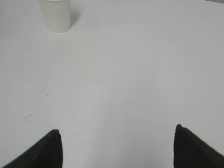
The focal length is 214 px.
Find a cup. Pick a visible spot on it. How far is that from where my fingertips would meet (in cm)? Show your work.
Where the fingertips would meet: at (118, 141), depth ≈ 12.1 cm
Cup: at (56, 15), depth ≈ 44.8 cm
Forward = object depth - fingertip depth = 44.8 - 12.1 = 32.7 cm
Right of the fingertips ≈ -13.2 cm
Down from the fingertips ≈ -19.4 cm
Total distance = √(forward² + right² + down²) = √(32.7² + (-13.2)² + (-19.4)²) = 40.2 cm
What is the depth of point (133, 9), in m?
0.583
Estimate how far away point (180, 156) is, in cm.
10.9
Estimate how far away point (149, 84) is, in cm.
43.3
